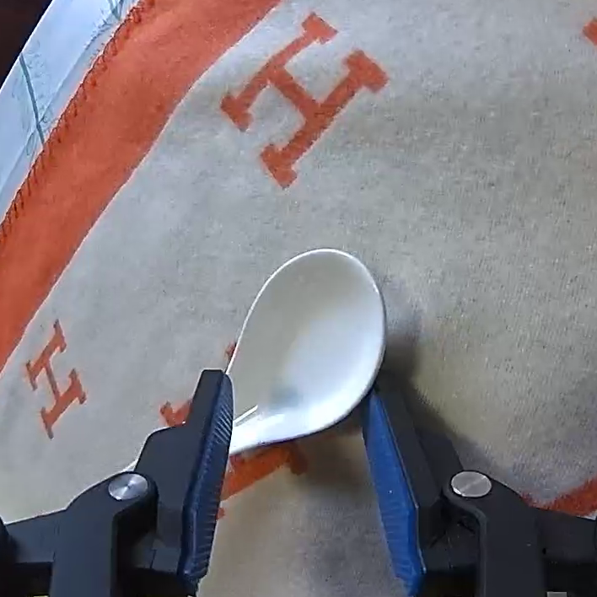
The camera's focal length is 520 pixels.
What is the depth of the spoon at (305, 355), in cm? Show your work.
Actual span ≈ 4.5 cm
Endpoints: (303, 253), (308, 435)
Span in the image = √((308 - 303)² + (435 - 253)²) = 182 px
Depth = focal length · actual span / span in the image = 520 · 4.5 / 182 = 12.9 cm
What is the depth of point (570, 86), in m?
0.100
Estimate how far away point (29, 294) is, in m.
0.240
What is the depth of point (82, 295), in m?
0.206
